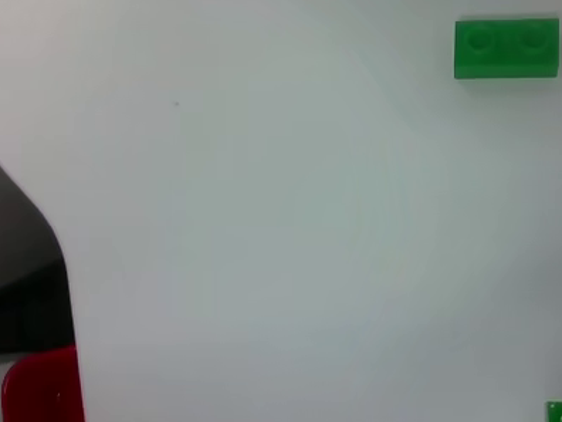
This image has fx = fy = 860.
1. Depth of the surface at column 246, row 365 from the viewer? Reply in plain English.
26.3cm, roughly.
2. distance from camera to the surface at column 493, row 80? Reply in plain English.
Its depth is about 26.5cm.
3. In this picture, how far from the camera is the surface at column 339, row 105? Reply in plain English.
The camera is 27.5cm from the surface at column 339, row 105.
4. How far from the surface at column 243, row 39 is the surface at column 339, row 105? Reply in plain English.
It comes to 4.1cm.
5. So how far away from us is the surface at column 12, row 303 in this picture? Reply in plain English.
The depth is 107.4cm.
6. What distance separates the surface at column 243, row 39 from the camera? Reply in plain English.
Depth: 28.9cm.
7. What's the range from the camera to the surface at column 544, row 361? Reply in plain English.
About 24.3cm.
